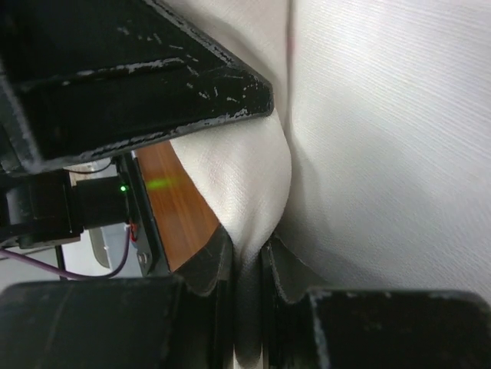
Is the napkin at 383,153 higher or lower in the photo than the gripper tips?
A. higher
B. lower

A. higher

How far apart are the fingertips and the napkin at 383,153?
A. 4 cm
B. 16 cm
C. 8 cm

C. 8 cm

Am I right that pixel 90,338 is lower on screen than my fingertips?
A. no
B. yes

B. yes

